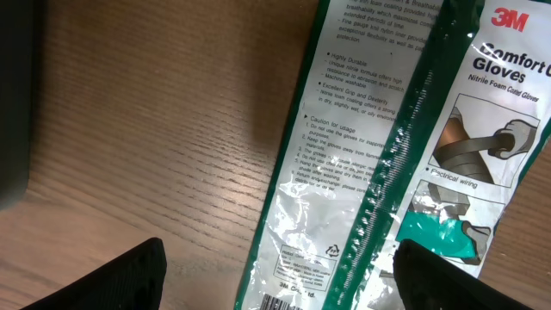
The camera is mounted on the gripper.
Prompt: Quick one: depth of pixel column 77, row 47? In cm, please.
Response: 16.3

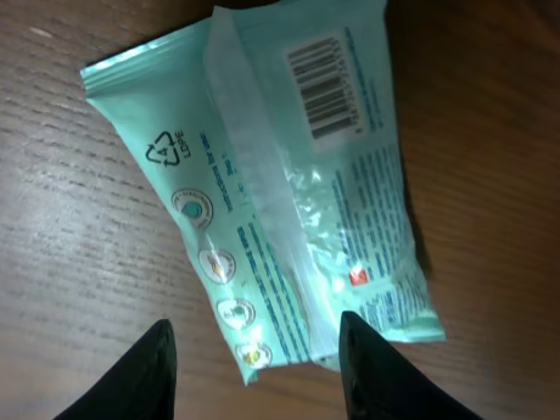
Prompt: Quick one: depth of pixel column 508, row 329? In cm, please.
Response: 19.9

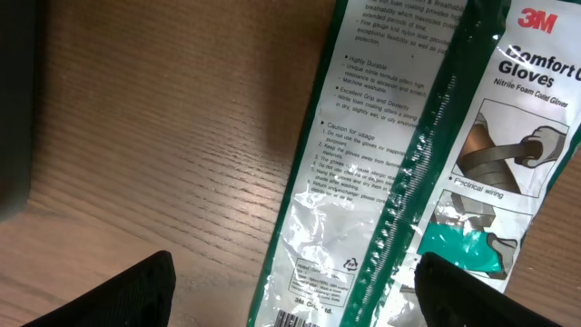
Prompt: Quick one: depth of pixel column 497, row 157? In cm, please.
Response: 14.2

